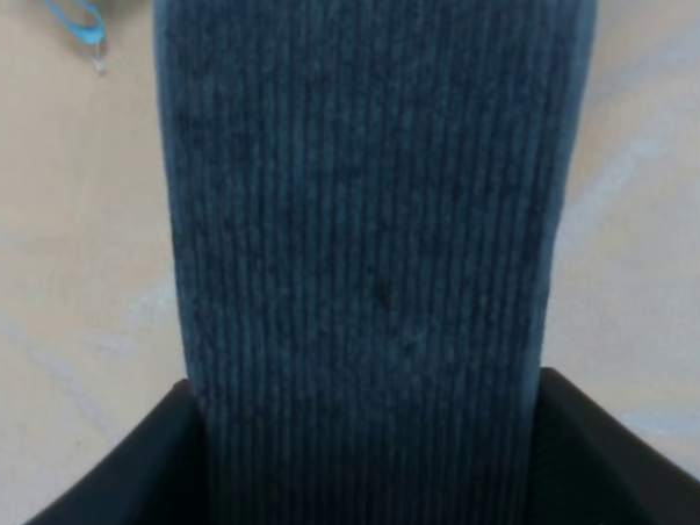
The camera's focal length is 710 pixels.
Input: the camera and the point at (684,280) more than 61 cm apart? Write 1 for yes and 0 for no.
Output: 0
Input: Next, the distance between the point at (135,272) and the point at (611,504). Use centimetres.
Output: approximately 42.4 cm
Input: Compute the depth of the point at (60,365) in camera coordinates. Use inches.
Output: approximately 19.3 in
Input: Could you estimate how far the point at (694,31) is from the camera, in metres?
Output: approximately 0.348 m
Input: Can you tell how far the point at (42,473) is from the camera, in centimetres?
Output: approximately 50.9 cm
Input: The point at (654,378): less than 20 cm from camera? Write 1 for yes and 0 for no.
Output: 0
